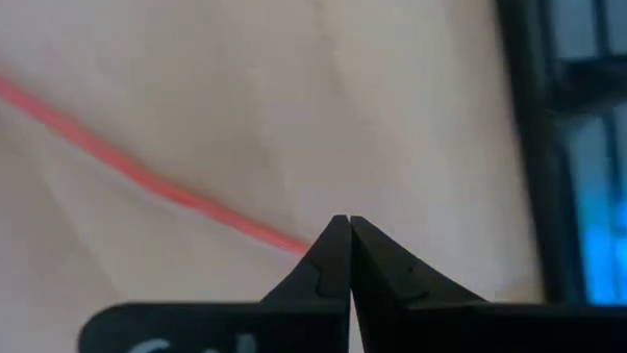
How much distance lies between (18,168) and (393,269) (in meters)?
0.174

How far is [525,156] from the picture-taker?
25.5cm

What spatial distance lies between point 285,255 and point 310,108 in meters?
0.089

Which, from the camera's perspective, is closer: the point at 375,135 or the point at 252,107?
the point at 252,107

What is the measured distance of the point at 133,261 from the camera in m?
0.175

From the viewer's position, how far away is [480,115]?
0.236m

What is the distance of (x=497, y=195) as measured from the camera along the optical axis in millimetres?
254

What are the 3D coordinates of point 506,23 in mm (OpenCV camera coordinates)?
(130, -103, 225)

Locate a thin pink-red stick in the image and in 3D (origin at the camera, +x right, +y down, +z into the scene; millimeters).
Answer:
[135, 168], at (-90, -4, 168)

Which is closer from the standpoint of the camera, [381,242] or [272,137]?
[381,242]

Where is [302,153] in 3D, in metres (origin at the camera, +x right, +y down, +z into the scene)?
(-0.006, -0.013, 0.197)

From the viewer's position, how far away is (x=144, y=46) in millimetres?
161

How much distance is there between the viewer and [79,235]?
0.539 feet

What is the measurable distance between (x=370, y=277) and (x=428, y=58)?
0.607 feet

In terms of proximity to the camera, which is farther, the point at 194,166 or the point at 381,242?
the point at 194,166

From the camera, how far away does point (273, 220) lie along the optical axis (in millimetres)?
197

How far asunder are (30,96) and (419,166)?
0.215m

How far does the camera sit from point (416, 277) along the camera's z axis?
0.063 m
